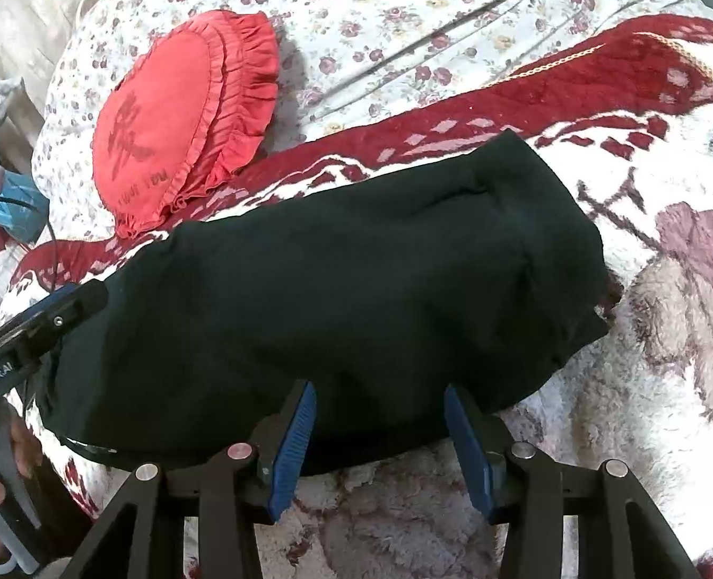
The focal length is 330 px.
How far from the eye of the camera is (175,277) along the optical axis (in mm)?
217

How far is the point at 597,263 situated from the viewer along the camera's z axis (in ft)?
0.322

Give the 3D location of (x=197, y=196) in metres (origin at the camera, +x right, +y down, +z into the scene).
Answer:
(-0.212, -0.124, 0.386)

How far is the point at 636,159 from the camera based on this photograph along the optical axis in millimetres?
150

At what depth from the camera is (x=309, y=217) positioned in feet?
0.636

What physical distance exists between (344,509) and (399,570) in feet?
0.130

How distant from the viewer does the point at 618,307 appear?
112 mm

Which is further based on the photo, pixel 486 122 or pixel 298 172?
pixel 298 172

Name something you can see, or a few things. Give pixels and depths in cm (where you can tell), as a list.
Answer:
- flowery blanket (702, 406)
- red heart pillow (171, 125): 34.1 cm
- black pants (330, 290): 15.1 cm

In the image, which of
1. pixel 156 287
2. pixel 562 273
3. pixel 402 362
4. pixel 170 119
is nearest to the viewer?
pixel 562 273

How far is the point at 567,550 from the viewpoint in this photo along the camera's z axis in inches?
2.99

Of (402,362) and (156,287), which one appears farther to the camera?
(156,287)

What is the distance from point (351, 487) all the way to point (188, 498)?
0.089 m

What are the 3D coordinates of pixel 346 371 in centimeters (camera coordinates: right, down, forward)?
(-0.4, 3.4, 13.3)

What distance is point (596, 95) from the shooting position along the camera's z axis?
7.66 inches

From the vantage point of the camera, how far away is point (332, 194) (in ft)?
0.648

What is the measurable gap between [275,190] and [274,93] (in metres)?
0.169

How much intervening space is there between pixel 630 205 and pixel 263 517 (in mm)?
215
